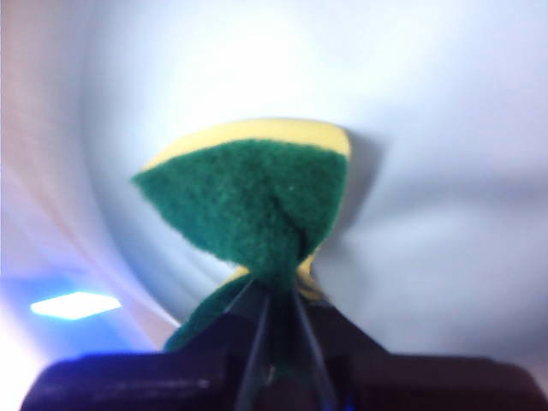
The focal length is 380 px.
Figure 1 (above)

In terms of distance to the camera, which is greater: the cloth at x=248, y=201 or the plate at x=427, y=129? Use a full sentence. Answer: Between the plate at x=427, y=129 and the cloth at x=248, y=201, the one that lies farther from the camera is the plate.
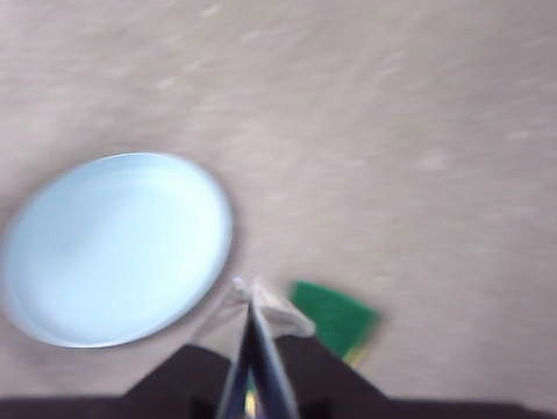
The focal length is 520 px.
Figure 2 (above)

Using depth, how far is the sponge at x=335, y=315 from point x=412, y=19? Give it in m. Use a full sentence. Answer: The direct distance between the sponge at x=335, y=315 and point x=412, y=19 works out to 0.409 m.
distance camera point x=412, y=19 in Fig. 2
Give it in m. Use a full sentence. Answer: The scene depth at point x=412, y=19 in Fig. 2 is 0.633 m.
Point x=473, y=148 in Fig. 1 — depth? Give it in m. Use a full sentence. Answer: By my estimate, point x=473, y=148 in Fig. 1 is 0.157 m from the camera.
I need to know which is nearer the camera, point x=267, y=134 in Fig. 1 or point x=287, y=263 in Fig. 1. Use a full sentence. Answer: The nearer to the camera, of point x=267, y=134 in Fig. 1 and point x=287, y=263 in Fig. 1, is point x=287, y=263 in Fig. 1.
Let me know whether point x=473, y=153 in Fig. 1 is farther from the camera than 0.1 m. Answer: yes
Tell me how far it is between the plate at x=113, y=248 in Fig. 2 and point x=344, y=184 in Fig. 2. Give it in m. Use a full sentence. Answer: Measured in 3D, the distance from the plate at x=113, y=248 in Fig. 2 to point x=344, y=184 in Fig. 2 is 0.223 m.
